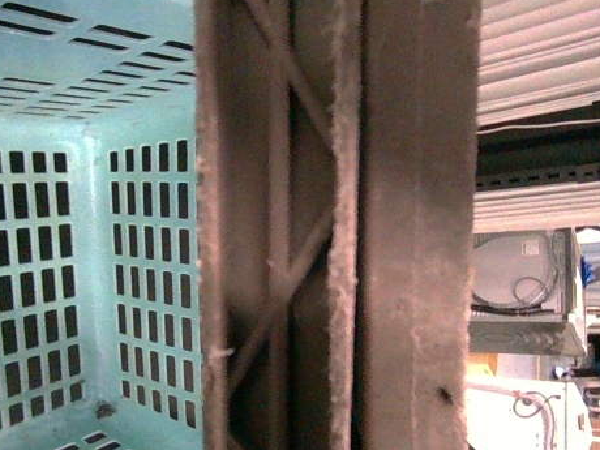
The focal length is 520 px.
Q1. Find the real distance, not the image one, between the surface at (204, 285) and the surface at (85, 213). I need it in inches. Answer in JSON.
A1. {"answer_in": 11.4}

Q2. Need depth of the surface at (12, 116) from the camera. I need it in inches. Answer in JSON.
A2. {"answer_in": 11.0}

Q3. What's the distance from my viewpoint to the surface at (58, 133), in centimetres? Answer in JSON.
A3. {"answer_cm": 31.1}

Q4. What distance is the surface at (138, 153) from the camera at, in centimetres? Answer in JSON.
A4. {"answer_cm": 30.8}

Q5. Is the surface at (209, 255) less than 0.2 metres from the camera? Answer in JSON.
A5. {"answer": true}

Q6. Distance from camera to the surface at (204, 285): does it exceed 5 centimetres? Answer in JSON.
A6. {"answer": true}

